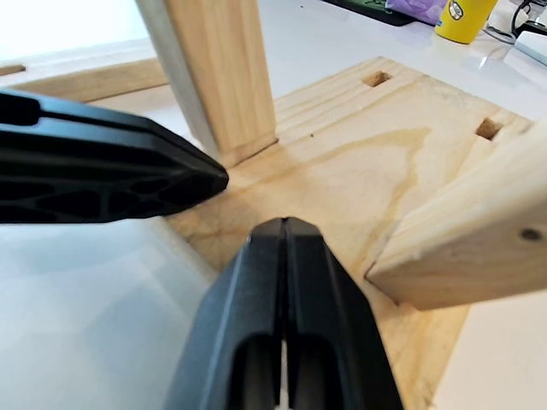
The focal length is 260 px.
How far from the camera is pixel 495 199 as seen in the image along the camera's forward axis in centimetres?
6.3

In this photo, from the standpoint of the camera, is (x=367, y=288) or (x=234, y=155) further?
(x=234, y=155)

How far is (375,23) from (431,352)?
514 mm

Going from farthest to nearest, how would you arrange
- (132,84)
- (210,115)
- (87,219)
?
(132,84) → (210,115) → (87,219)

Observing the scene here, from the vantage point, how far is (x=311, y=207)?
118 millimetres

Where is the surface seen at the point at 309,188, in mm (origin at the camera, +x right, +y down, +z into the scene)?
(16, -14, 125)

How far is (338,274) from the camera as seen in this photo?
0.067 metres

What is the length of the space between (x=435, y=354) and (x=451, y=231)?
0.154ft

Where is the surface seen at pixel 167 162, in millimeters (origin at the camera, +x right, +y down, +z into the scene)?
(-36, -18, 85)

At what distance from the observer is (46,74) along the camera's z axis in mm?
164

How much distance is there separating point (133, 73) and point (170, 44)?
0.125 meters

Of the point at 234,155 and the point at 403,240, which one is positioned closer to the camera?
the point at 403,240

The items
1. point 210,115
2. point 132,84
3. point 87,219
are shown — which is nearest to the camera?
point 87,219

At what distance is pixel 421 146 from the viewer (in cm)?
15.1

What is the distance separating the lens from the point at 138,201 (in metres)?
0.090

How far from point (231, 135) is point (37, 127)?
0.240 ft

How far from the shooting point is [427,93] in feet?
0.625

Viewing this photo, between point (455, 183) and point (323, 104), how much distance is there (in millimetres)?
111

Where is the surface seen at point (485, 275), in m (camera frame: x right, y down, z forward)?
(0.057, 0.016, 0.071)

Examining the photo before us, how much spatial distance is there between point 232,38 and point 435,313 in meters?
0.131

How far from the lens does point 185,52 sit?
0.095 metres

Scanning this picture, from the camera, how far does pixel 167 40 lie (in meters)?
0.095

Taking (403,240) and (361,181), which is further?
(361,181)
